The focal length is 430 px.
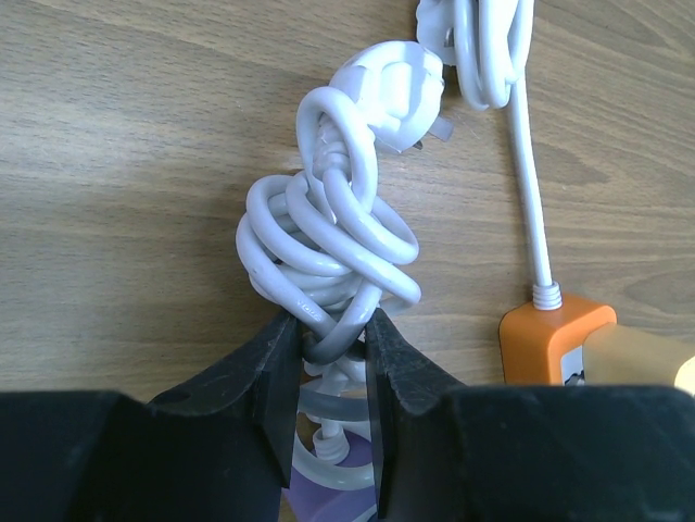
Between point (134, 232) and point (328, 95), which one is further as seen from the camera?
point (134, 232)

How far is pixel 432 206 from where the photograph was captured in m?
0.192

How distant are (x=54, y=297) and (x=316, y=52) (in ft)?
0.410

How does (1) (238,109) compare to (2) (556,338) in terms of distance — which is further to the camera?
(2) (556,338)

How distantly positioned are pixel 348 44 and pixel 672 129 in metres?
0.217

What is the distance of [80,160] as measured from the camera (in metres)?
0.134

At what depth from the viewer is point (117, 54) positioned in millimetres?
133

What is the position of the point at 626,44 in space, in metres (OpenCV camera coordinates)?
(0.149, -0.120, 0.227)

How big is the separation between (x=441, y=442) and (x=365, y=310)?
0.093 metres

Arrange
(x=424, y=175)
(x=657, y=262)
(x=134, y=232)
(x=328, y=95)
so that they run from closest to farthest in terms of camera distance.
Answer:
(x=328, y=95)
(x=134, y=232)
(x=424, y=175)
(x=657, y=262)

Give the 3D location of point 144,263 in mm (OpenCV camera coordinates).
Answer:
(-71, -1, 147)

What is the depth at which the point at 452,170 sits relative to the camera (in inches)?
7.61

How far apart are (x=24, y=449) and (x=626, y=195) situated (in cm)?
29.0

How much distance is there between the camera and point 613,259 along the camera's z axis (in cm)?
25.1

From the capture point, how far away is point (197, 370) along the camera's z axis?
160mm

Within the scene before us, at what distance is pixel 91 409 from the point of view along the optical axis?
0.034 metres

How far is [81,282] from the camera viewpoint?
0.457 feet
